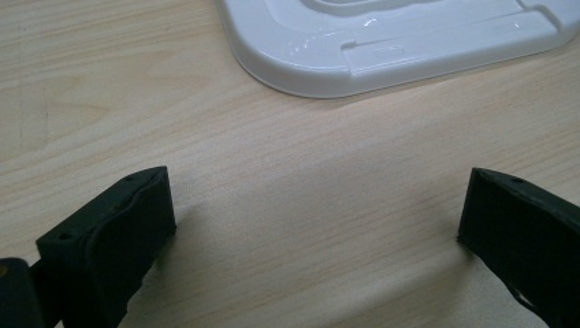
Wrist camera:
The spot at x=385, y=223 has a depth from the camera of 99 millimetres.
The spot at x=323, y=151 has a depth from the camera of 110 millimetres.
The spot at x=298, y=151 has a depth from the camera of 110 millimetres.
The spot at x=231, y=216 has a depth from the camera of 100 millimetres.
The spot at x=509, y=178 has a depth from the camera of 75 millimetres.
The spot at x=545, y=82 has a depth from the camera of 124 millimetres.
